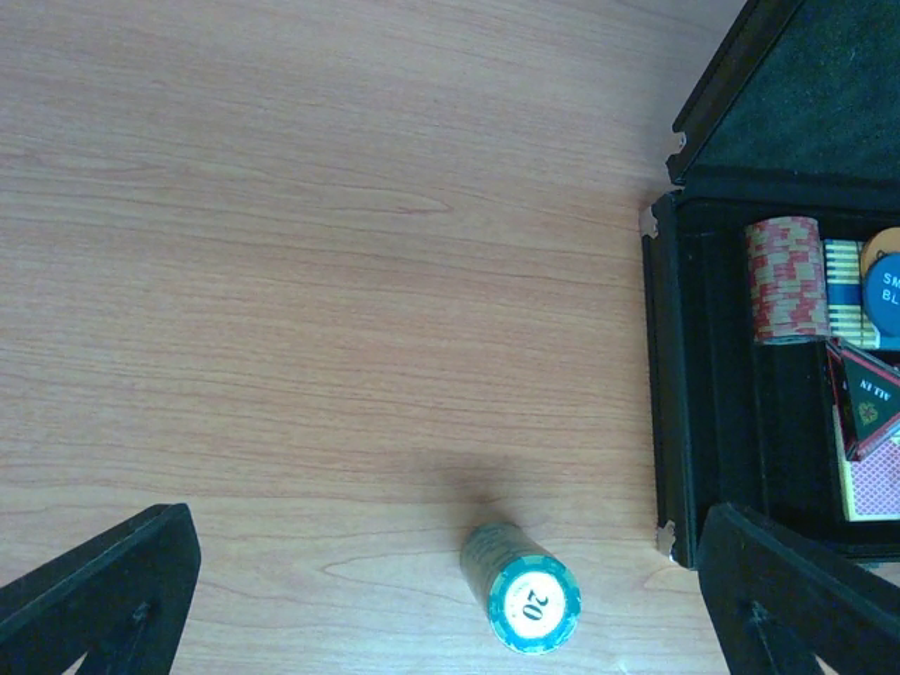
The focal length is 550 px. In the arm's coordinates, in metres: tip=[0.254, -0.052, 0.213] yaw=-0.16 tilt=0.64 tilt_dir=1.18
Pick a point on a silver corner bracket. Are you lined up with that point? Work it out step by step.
Silver corner bracket: at (664, 533)
Spot straight below the gripper: (385, 475)
Offset right in the picture ~ 0.152 m
Offset up in the picture ~ -0.032 m
Picture right, in the arm's axes = (cos(yaw), sin(yaw)) = (cos(-0.16), sin(-0.16)) = (0.987, -0.159)
Picture up, in the arm's axes = (-sin(yaw), cos(yaw)) = (0.159, 0.987)
Move = offset right * picture right + offset up * picture up = 0.152 * (0.987, -0.159) + (-0.032) * (0.159, 0.987) = (0.145, -0.056) m
Goal = tip + move = (0.254, -0.052) + (0.145, -0.056) = (0.399, -0.108) m
Distance to move = sqrt(0.145**2 + (-0.056)**2) = 0.155 m
Lined up (within 0.02 m)? 0.155 >= 0.02, so no
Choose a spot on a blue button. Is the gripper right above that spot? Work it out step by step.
Blue button: at (882, 280)
Spot straight below the gripper: (385, 475)
Offset right in the picture ~ 0.280 m
Offset up in the picture ~ 0.108 m
Picture right, in the arm's axes = (cos(yaw), sin(yaw)) = (cos(-0.16), sin(-0.16)) = (0.987, -0.159)
Picture up, in the arm's axes = (-sin(yaw), cos(yaw)) = (0.159, 0.987)
Move = offset right * picture right + offset up * picture up = 0.280 * (0.987, -0.159) + 0.108 * (0.159, 0.987) = (0.294, 0.062) m
Goal = tip + move = (0.254, -0.052) + (0.294, 0.062) = (0.548, 0.010) m
Distance to move = sqrt(0.294**2 + 0.062**2) = 0.300 m
Lined up (within 0.02 m)? 0.300 >= 0.02, so no
